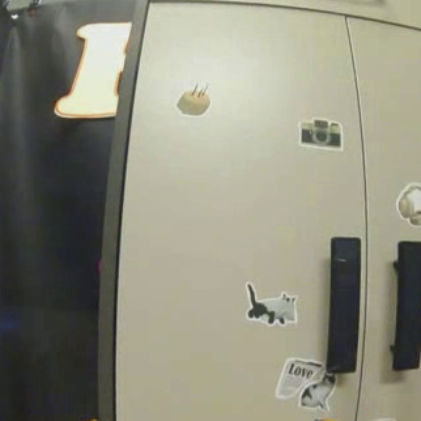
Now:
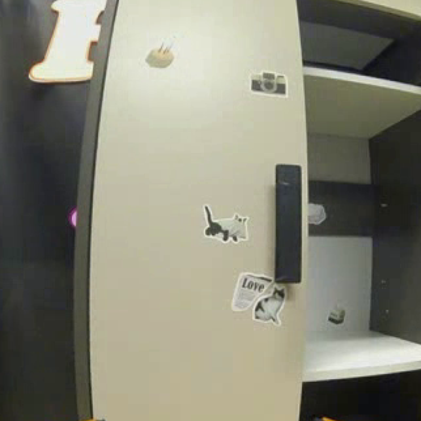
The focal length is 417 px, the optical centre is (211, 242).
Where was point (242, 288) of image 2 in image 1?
[288, 374]
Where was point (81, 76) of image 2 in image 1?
[109, 112]
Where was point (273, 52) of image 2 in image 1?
[322, 90]
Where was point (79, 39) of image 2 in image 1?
[106, 70]
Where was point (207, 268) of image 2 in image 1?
[249, 350]
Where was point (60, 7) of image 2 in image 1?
[87, 33]
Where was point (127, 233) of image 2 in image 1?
[158, 311]
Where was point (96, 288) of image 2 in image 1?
[122, 370]
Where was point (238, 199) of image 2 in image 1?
[286, 271]
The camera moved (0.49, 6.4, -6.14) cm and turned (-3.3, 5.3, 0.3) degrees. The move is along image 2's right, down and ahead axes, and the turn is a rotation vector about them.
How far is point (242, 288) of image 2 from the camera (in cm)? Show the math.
Same point in image 1: (288, 374)
Lens distortion: too large to triangulate
Depth ≈ 46.8 cm
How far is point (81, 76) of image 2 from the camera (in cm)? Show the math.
Same point in image 1: (109, 112)
Lens distortion: too large to triangulate
Depth ≈ 84.1 cm
